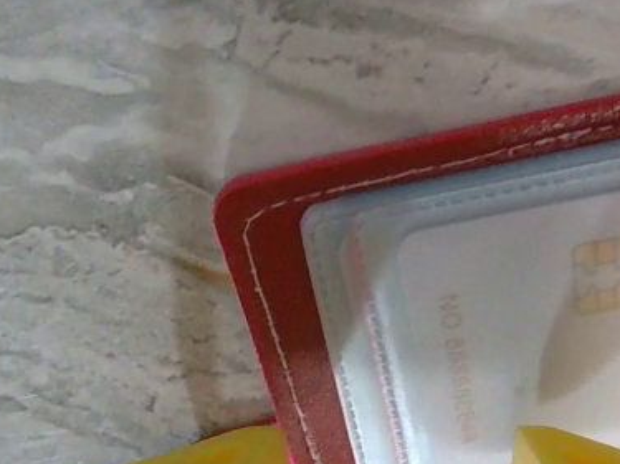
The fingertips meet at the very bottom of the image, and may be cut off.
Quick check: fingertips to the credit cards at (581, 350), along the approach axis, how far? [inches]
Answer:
0.3in
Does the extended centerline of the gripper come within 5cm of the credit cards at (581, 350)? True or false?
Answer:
true
